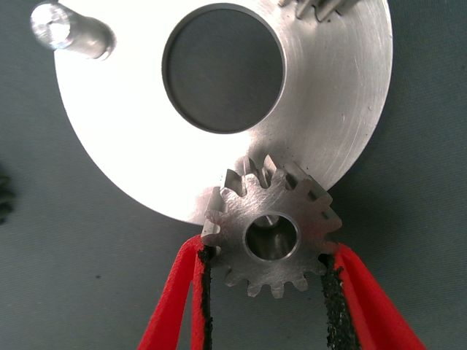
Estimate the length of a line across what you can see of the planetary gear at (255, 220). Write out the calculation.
Physical size ≈ 3.8 cm
Edges: (211, 199), (322, 253)
Size in pixels = sqrt((322 - 211)^2 + (253 - 199)^2) = 123 px
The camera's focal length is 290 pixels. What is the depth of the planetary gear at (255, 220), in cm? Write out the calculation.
Depth = focal length * physical size / size in pixels = 290 * 3.8 / 123 = 9.0 cm
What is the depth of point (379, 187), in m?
0.128
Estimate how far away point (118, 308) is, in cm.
15.3
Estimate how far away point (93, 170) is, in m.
0.131
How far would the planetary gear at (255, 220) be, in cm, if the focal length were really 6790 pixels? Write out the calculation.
Depth = focal length * physical size / size in pixels = 6790 * 3.8 / 123 = 209.8 cm
